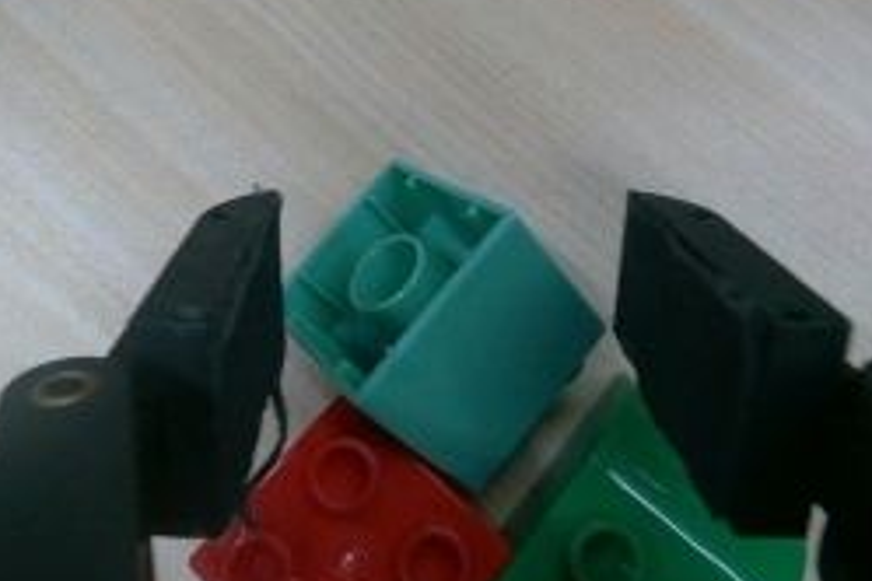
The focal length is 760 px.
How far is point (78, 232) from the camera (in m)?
0.132
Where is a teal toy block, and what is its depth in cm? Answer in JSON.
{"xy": [443, 320], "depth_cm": 9.7}
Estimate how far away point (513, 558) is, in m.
0.100
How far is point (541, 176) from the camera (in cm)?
13.2
